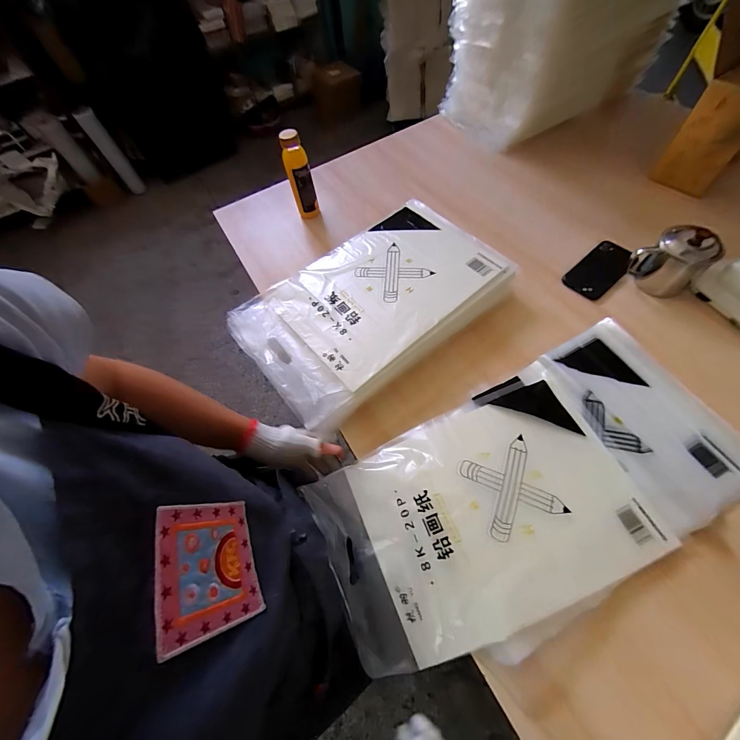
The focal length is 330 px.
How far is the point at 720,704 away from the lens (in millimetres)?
352

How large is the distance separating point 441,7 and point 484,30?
4.585 ft

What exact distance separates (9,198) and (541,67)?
2.577 m

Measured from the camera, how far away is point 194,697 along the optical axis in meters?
0.182

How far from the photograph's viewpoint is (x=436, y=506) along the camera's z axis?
0.442 metres

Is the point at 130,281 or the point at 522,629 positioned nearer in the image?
the point at 522,629

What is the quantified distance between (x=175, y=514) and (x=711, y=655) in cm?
58.3

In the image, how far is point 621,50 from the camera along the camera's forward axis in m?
0.692

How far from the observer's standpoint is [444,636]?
404 millimetres

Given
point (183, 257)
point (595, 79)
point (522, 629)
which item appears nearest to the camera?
point (522, 629)

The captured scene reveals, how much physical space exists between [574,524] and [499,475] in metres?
0.105

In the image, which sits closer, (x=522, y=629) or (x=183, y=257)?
(x=522, y=629)

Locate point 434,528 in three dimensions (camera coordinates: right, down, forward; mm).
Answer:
(85, 209, 436)

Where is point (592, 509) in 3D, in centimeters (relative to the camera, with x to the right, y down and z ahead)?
(29.3, 18.4, 43.5)

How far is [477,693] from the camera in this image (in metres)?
0.927

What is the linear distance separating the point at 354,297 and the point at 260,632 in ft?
1.567

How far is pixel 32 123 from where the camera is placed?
1.660 meters

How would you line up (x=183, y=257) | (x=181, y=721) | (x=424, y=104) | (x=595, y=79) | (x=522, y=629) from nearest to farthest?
(x=181, y=721) → (x=522, y=629) → (x=595, y=79) → (x=183, y=257) → (x=424, y=104)

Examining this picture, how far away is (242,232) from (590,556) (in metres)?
0.900

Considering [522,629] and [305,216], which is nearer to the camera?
[522,629]

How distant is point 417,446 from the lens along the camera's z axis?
490mm

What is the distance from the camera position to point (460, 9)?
715 mm

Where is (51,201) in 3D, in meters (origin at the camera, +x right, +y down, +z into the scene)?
(-1.816, -0.962, 1.883)
